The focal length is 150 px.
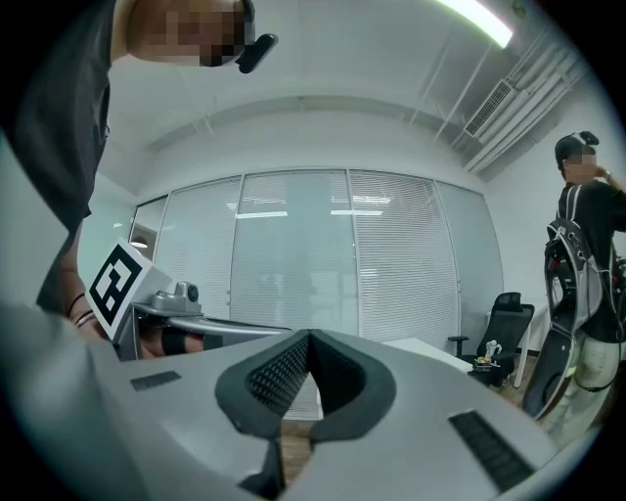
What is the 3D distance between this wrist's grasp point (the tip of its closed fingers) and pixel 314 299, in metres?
0.999

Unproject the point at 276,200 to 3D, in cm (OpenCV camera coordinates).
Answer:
(-33.1, -45.3, 121.8)

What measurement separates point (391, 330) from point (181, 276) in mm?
1851

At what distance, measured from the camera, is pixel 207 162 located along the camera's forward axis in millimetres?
1316

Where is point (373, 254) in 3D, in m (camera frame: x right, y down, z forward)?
(0.470, 0.019, 1.144)

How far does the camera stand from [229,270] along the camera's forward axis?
108.0 centimetres

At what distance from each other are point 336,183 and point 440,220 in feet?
3.675

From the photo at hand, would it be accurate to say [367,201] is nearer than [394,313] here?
No

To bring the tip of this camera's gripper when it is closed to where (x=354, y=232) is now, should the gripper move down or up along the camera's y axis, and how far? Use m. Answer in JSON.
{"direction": "up", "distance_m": 0.216}

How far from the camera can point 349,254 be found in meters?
1.134

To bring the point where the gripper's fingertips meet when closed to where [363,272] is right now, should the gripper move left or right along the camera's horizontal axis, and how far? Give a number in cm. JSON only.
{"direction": "right", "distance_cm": 38.5}

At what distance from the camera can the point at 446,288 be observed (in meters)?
1.089

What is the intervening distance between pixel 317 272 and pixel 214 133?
2.240 metres

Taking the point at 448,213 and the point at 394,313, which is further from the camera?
the point at 448,213

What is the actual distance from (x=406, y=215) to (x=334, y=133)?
1.194m

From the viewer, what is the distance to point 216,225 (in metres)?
1.163

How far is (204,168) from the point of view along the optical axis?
1299 millimetres

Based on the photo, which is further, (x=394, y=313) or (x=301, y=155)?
(x=301, y=155)

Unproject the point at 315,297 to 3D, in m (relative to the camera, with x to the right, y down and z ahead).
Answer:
(0.006, 0.335, 1.064)

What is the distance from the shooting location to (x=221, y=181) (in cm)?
125.9

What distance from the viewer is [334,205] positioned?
1215 millimetres

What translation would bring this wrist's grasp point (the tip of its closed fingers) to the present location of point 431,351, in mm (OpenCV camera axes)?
(734, 563, 565)

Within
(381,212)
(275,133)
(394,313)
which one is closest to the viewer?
(394,313)

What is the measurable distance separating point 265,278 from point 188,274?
740 millimetres

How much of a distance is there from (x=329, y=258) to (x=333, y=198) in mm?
531

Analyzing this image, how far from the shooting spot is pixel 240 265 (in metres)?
1.097

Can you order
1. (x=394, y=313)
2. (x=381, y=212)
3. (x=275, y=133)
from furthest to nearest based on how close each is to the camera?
(x=275, y=133) > (x=381, y=212) > (x=394, y=313)
